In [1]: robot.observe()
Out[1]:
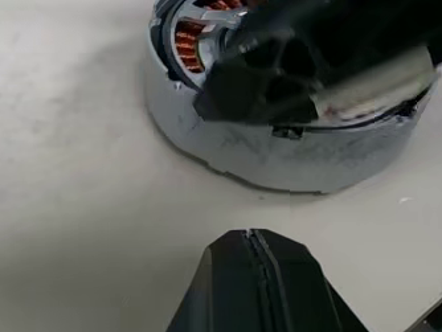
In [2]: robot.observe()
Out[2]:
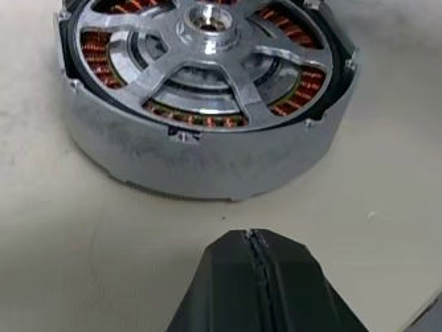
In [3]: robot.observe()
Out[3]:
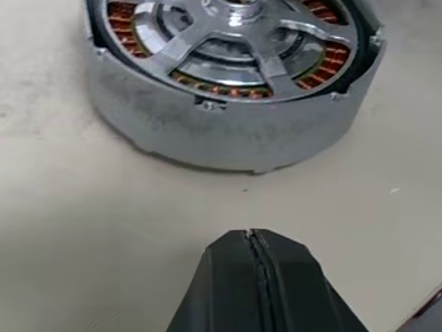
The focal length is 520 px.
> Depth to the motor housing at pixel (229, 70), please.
155 millimetres
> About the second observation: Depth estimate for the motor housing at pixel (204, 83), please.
157 millimetres
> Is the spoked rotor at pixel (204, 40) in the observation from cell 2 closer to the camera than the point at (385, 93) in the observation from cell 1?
No
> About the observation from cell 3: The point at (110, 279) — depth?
130 millimetres
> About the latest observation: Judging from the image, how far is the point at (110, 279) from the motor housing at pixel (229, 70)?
69 millimetres
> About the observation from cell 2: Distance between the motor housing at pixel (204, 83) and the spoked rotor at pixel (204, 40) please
17 millimetres
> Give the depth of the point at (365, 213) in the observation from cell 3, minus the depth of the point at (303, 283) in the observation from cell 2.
84 millimetres
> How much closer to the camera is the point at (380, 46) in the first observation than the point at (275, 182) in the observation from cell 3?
58 millimetres
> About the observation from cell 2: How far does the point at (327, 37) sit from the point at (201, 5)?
43 millimetres
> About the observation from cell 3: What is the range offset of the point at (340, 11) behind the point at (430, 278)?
32 millimetres
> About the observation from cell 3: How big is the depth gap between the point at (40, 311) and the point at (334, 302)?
50 millimetres
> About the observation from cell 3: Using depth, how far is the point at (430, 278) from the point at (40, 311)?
104 millimetres
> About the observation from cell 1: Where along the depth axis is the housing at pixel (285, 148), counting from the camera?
147 millimetres
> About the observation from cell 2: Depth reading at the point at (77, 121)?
154 millimetres
